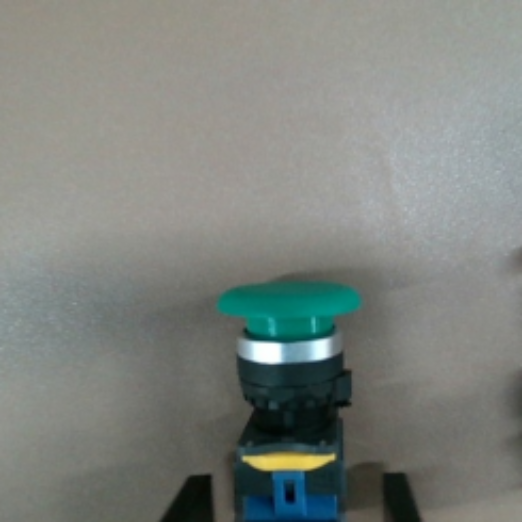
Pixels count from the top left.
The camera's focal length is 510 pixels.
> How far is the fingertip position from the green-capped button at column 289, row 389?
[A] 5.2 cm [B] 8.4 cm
A
